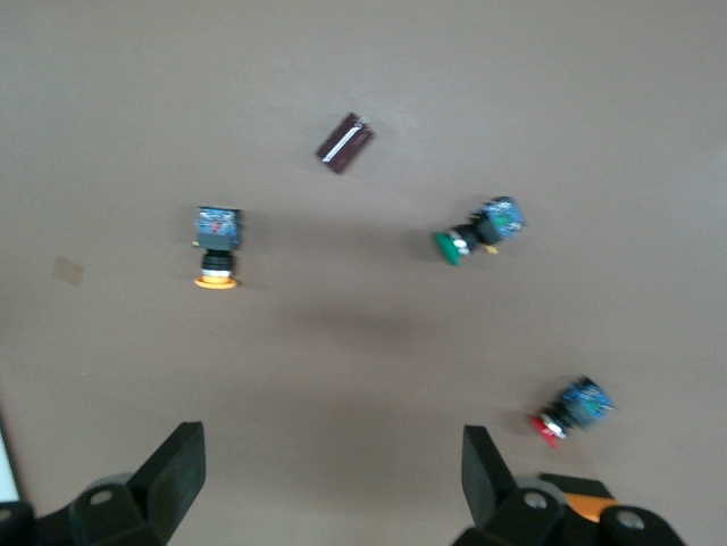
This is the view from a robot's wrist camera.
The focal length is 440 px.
**Question:** Robot self-check: advance 50cm in gripper direction; still short of the red button at pixel 573,410?
**Answer:** No.

**Question:** Which way is the red button at pixel 573,410, left or right of the gripper jaws?
**Answer:** For the red button at pixel 573,410, it's right.

